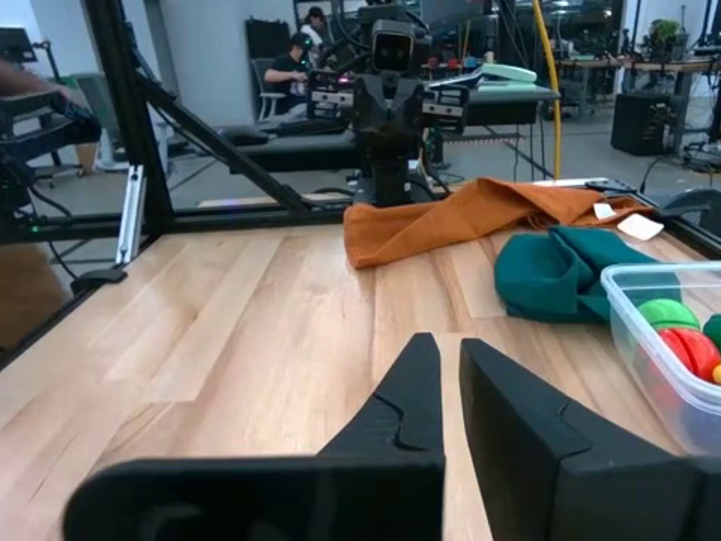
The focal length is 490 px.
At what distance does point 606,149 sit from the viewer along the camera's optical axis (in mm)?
4988

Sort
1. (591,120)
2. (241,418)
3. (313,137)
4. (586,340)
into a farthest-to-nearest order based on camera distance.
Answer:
(591,120) > (313,137) > (586,340) > (241,418)

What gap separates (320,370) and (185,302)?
0.217m

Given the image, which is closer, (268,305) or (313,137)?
(268,305)

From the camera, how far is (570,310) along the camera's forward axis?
0.411 meters

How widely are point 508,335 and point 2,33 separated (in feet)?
19.565

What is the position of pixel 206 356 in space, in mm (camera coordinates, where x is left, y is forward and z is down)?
(137, 446, 78)

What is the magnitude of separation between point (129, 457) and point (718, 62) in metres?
5.037

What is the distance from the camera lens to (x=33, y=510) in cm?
30.7

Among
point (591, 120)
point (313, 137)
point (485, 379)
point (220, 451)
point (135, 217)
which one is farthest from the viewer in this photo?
point (591, 120)

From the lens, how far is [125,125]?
0.716 metres

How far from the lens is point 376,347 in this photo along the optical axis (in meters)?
0.433

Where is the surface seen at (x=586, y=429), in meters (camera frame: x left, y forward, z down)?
(-0.031, 0.064, 0.022)

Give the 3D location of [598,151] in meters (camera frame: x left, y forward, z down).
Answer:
(-2.512, 4.957, -1.256)

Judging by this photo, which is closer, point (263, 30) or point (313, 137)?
point (313, 137)

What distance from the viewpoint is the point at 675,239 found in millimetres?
595

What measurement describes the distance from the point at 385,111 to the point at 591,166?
180.08 inches

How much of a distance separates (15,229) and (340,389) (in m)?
0.688

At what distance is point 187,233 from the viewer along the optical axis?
2.539ft

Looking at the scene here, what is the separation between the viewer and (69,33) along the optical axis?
16.439 ft

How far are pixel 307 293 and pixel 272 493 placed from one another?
514 mm

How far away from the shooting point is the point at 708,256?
0.544 metres

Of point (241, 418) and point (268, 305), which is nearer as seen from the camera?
point (241, 418)
